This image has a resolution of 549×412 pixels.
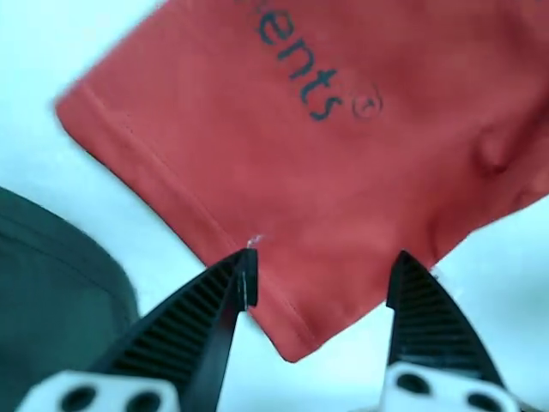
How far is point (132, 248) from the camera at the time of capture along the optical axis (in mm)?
172

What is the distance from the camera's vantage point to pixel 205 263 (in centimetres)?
17.2

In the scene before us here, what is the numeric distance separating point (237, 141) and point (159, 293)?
8.2 cm

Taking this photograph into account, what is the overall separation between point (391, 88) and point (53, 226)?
0.140 m

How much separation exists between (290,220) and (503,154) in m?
0.087

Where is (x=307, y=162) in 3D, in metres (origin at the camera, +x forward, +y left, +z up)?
(0.155, -0.017, 0.015)

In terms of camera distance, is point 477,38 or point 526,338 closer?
point 477,38

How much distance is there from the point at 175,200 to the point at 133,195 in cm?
1.8

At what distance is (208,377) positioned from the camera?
0.294 feet

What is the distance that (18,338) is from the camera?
0.143 m

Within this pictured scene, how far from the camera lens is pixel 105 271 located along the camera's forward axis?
163 millimetres

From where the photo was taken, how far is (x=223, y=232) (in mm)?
166

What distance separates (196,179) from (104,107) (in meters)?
0.043

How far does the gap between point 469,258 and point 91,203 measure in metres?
0.164

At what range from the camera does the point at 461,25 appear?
13.4 centimetres

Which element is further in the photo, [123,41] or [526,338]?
[526,338]

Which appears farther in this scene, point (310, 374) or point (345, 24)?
point (310, 374)

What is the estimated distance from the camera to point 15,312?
0.470 ft

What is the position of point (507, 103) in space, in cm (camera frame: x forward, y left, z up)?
(14.4, -8.9, 3.6)

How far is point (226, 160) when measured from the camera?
155mm

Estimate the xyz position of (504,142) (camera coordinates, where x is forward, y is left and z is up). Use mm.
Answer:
(151, -92, 22)
